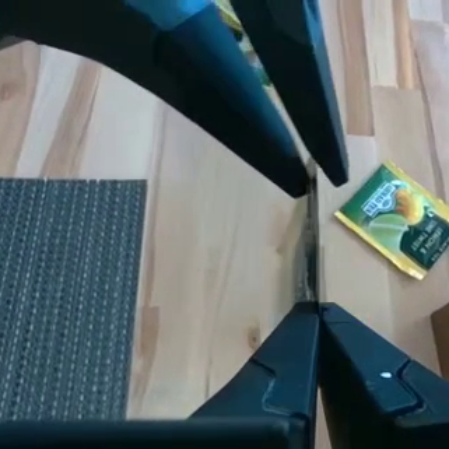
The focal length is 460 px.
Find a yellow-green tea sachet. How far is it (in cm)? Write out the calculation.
Location: (393, 214)
Edges: (362, 187), (444, 252)
Span in the image = sqrt((444 - 362)**2 + (252 - 187)**2) = 105 px
True span ~ 7.5 cm
Depth = focal length * true span / span in the image = 460 * 7.5 / 105 = 32.9 cm
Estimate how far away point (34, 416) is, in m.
0.259
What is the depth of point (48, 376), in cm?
26.8
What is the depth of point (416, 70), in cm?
39.5
